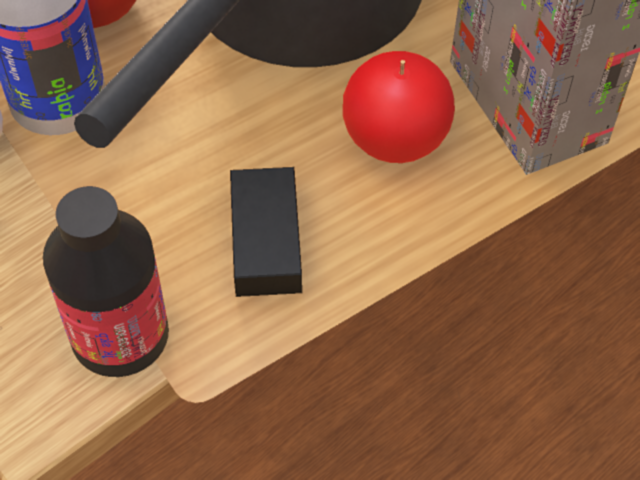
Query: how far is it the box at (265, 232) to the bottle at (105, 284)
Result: approx. 5.1 inches
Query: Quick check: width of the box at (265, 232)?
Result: approx. 1.5 inches
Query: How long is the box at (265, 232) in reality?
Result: approx. 3.1 inches
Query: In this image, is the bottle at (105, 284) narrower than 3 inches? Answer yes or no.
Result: yes
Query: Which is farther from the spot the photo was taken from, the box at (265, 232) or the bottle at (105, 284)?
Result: the box
